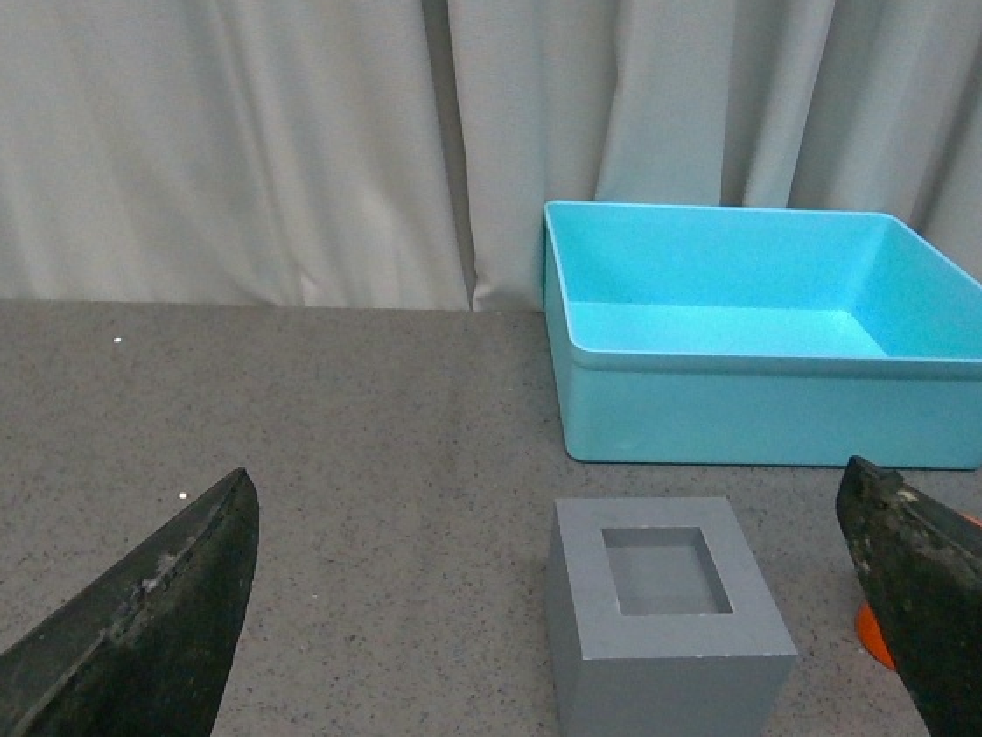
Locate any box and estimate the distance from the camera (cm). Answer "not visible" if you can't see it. (x=793, y=386), 43.8 centimeters
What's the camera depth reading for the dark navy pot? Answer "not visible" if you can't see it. not visible
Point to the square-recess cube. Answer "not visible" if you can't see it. (x=666, y=646)
